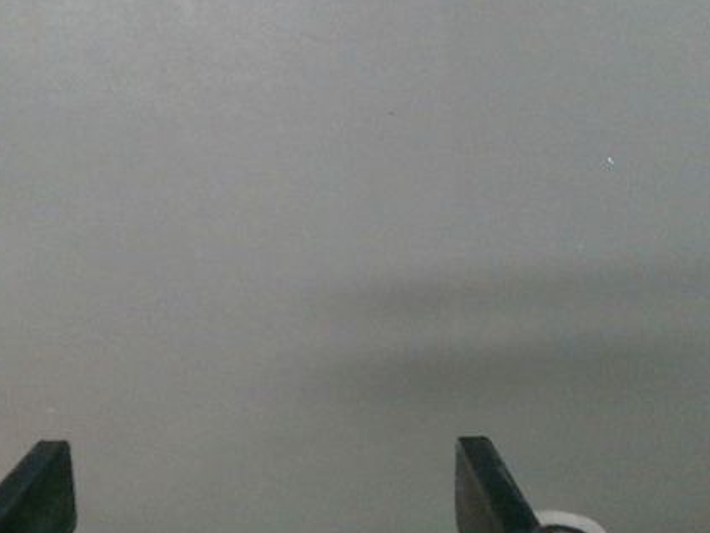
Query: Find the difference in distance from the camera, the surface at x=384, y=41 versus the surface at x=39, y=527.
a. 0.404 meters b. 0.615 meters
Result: a
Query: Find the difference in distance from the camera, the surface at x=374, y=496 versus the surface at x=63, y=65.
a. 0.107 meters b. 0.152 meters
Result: a
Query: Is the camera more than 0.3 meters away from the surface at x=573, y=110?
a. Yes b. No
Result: a
